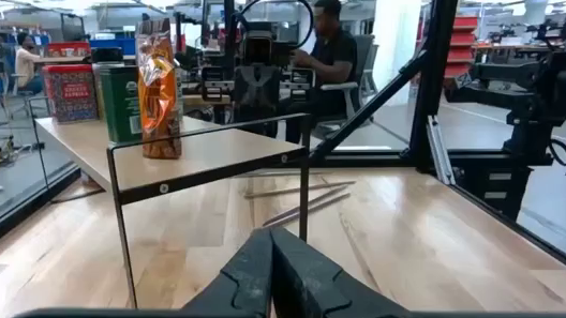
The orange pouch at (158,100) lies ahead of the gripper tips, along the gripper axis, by 22.2 cm.
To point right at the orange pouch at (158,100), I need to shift 8.4 cm to the left and 1.9 cm up.
